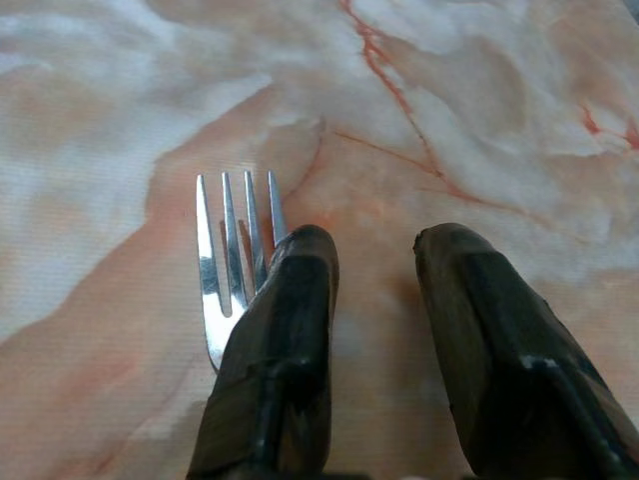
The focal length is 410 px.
- Now find how far the spot at (616, 58) is from the silver fork at (210, 273).
- 251 mm
- Depth-wise, how much farther is the spot at (396, 33) than the silver fork at (210, 273)?
- 79 mm
- depth of the spot at (242, 213)
- 114 mm
- From the camera, how far is the spot at (609, 199)?
- 159 mm
- Distance of the spot at (396, 33) relative to the spot at (131, 370)?
- 171 mm
- If I drew a straight line from the spot at (189, 85) to the spot at (595, 29), how long would it be?
- 239 mm
- Give me the range from the camera to the spot at (131, 370).
- 88 mm
